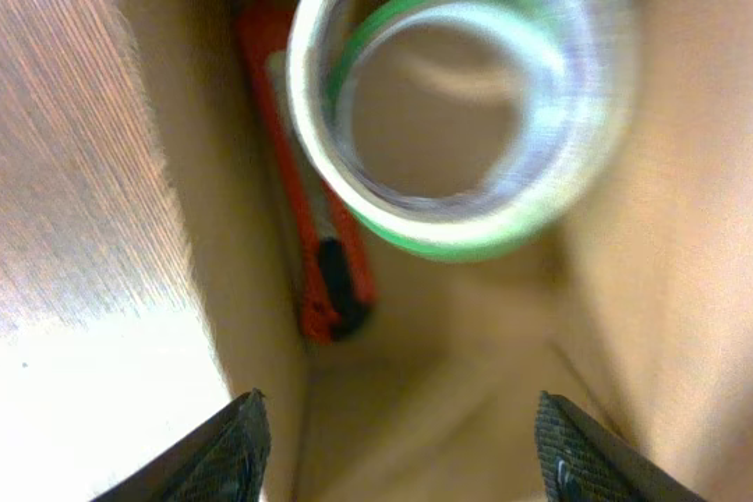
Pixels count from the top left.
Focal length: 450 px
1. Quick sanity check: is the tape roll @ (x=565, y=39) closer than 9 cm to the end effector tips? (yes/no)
no
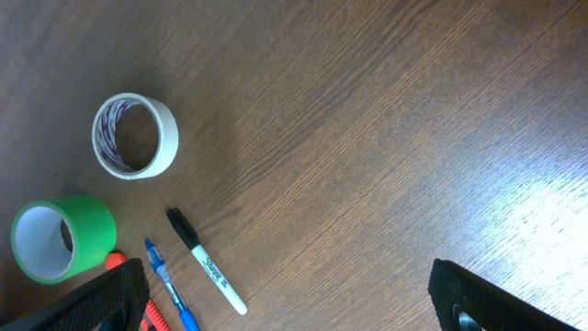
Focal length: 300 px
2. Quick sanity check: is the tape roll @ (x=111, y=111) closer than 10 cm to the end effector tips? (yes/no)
no
